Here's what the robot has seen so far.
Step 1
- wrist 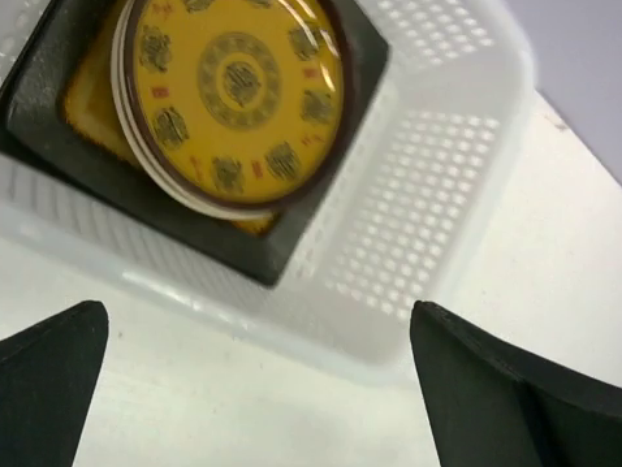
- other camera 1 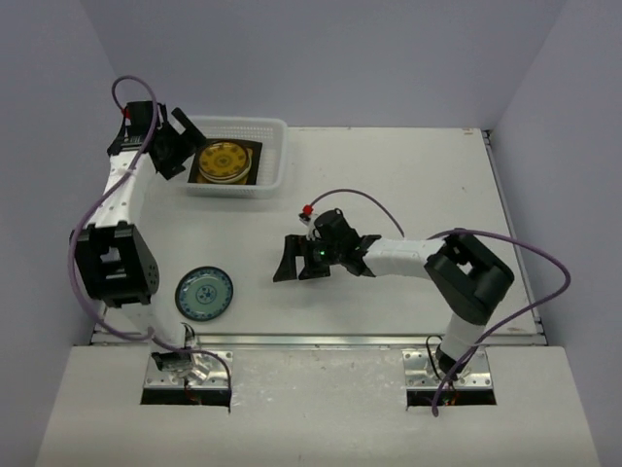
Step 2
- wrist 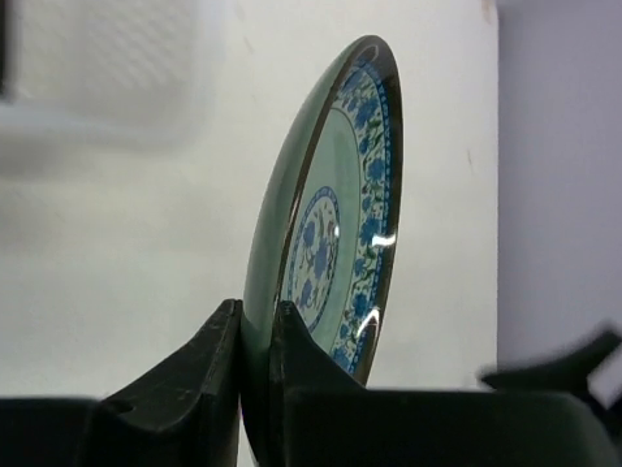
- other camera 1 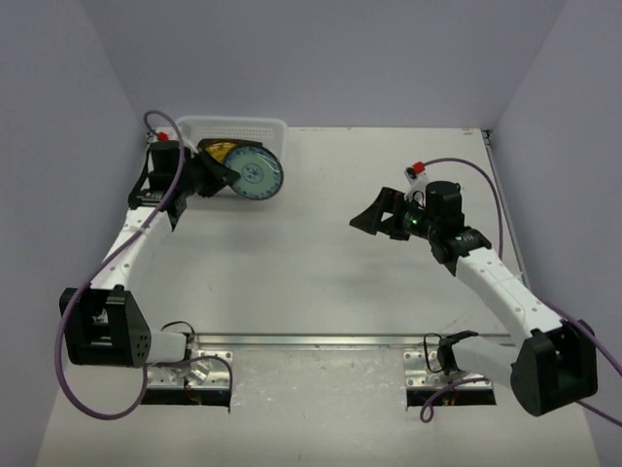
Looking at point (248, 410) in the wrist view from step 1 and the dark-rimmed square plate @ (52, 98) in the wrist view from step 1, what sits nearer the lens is the dark-rimmed square plate @ (52, 98) in the wrist view from step 1.
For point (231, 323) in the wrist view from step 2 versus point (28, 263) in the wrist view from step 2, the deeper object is point (28, 263) in the wrist view from step 2.
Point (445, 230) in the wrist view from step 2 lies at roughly 69.5 cm from the camera.
